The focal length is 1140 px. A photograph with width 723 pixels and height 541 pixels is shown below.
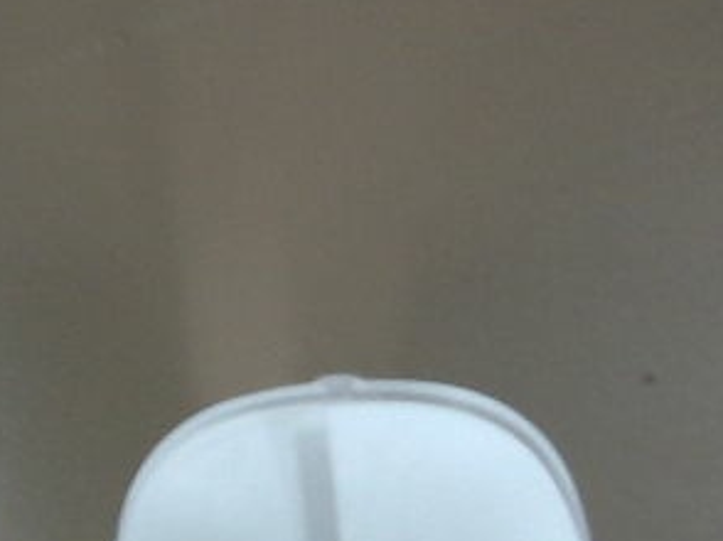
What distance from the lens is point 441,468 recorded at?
12.8 centimetres

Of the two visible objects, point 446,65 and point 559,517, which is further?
point 446,65

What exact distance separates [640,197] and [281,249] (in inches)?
2.41

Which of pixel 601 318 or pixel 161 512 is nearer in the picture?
pixel 161 512

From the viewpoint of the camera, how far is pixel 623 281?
0.647ft

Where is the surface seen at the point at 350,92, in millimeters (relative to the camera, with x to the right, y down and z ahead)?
(-2, -29, 190)

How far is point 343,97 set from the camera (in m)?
0.190

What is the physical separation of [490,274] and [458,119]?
0.087 ft

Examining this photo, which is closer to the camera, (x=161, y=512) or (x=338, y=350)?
(x=161, y=512)

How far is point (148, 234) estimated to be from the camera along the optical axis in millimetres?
187

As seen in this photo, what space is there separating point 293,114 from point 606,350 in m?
0.066

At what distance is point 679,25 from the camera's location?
19.6 cm

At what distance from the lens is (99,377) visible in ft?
0.615

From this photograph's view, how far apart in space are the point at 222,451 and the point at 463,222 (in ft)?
0.259

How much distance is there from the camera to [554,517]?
12.9cm

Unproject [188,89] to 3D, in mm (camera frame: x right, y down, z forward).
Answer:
(-29, -30, 187)

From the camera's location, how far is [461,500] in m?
0.127

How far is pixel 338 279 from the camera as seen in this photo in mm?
192

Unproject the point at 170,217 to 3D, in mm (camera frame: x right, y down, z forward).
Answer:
(-32, -9, 188)

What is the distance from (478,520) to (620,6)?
0.103 m
